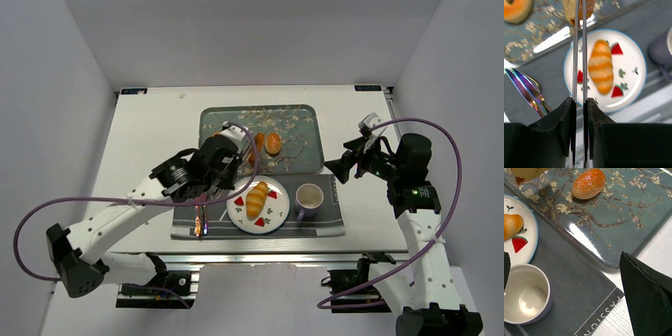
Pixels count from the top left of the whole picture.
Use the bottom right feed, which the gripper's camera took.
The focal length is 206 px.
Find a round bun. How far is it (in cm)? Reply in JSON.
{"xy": [588, 183], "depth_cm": 42.3}
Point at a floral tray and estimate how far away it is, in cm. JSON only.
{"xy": [641, 205], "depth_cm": 45.3}
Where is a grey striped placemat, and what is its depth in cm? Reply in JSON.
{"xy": [573, 284], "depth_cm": 38.1}
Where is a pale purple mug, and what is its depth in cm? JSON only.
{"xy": [525, 294], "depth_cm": 37.1}
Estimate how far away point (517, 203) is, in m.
0.443
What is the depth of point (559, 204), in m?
0.455
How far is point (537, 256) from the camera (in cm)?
40.6
